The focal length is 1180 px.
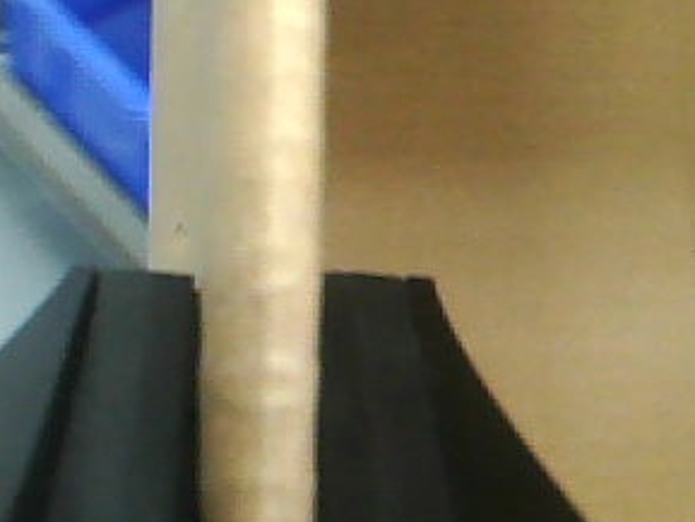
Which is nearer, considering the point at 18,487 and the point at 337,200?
the point at 18,487

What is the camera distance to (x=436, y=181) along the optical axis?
32.6 centimetres

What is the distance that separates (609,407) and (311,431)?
250mm

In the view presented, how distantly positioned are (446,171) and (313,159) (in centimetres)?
23.0

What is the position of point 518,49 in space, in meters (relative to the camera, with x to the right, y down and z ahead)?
(0.047, -0.058, 0.327)

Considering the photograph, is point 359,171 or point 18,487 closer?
point 18,487

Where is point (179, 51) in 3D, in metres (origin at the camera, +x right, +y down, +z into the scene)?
(-0.018, -0.022, 0.122)

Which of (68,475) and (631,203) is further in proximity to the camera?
(631,203)

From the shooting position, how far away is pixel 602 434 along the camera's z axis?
0.330 meters

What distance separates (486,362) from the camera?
0.310 metres

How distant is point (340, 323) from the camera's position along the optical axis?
0.104 meters

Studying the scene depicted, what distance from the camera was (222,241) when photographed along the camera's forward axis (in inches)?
4.09

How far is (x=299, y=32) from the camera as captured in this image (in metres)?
0.101

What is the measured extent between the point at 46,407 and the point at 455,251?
0.722 ft

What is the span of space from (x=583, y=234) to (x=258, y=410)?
24.7cm

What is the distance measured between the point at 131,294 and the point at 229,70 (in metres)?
0.021

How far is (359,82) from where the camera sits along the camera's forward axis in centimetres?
32.0

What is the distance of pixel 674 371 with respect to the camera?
0.337m

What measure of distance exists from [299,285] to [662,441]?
255 millimetres

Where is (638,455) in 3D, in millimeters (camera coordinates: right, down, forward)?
(75, 50, 334)

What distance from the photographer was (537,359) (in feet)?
1.048
